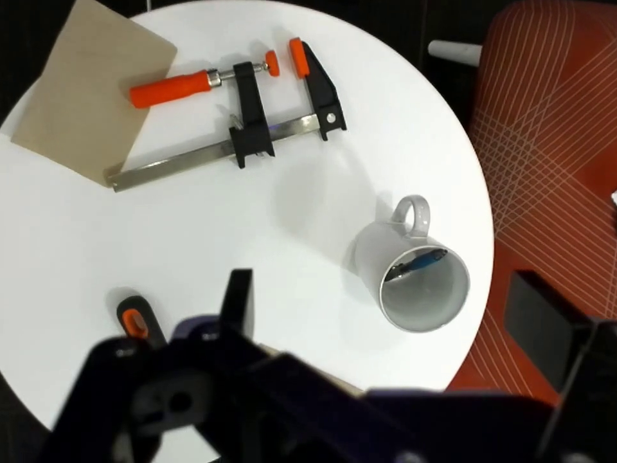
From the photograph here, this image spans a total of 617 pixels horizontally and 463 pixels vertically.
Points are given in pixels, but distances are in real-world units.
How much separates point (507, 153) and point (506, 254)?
0.197 m

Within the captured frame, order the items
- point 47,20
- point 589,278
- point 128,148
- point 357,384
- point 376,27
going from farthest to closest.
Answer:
point 376,27 > point 47,20 > point 589,278 > point 357,384 > point 128,148

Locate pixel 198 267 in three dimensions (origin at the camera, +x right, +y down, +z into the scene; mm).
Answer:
(-126, 41, 538)

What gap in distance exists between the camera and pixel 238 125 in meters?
0.493

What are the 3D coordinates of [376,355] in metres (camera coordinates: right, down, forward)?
(0.086, 0.158, 0.604)

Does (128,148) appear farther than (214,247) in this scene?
No

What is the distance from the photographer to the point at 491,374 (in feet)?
3.229

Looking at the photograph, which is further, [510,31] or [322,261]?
[510,31]

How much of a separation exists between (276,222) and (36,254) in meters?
0.265

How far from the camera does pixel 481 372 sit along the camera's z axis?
98.1 cm

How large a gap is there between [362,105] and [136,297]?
0.329 metres

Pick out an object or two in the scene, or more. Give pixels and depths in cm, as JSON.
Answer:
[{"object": "brown napkin", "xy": [81, 96], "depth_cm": 47.1}]

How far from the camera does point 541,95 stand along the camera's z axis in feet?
2.817

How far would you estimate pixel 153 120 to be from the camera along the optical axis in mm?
491

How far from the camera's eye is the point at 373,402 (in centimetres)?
9.3

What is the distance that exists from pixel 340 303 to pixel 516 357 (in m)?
0.580

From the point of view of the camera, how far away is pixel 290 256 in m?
0.553

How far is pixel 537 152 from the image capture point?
0.884 m
